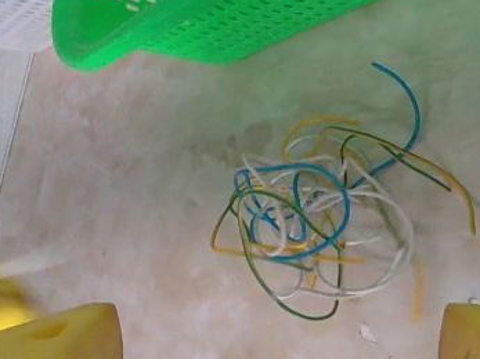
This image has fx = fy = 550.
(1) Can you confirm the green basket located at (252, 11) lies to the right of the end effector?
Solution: no
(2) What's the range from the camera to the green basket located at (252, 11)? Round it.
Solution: 0.26 meters
